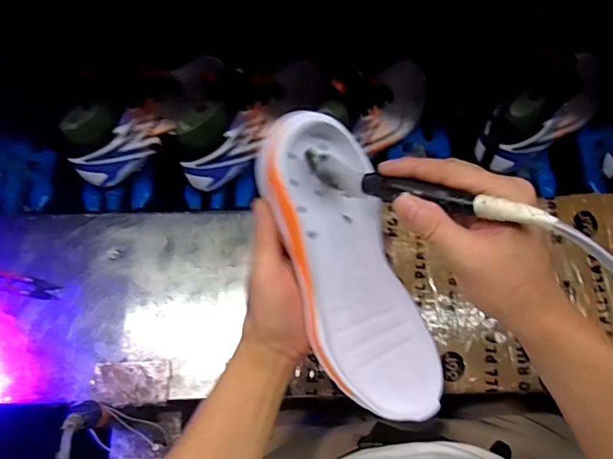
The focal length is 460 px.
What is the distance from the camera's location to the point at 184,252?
580 mm

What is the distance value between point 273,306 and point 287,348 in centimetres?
4.5

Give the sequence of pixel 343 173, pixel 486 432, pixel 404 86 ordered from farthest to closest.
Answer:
pixel 404 86
pixel 486 432
pixel 343 173

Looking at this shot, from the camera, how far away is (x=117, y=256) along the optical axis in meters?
0.584

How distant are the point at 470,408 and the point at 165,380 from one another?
14.96 inches

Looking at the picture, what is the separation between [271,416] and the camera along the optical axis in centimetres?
36.0

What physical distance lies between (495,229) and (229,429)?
0.245 meters

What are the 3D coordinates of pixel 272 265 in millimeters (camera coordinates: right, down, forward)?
(-25, 29, 358)

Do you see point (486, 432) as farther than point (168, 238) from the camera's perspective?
No

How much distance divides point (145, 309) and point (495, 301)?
0.416 m

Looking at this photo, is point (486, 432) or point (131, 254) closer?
point (486, 432)

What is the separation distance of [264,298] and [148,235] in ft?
0.953

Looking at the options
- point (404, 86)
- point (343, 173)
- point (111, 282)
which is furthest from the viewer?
point (404, 86)

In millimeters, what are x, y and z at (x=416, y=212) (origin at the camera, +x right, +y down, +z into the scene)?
(73, -10, 301)

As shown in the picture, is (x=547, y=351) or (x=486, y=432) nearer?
(x=547, y=351)

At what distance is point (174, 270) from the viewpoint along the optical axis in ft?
1.876

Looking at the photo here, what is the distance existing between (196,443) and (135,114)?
0.431m

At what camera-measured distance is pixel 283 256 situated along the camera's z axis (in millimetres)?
364

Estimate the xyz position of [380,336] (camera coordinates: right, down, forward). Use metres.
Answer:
(0.063, 0.091, 0.375)

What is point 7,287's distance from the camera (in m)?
0.572

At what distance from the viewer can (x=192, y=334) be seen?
54.4 cm

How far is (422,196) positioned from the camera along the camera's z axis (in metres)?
0.299

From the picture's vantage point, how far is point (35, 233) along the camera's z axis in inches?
23.94
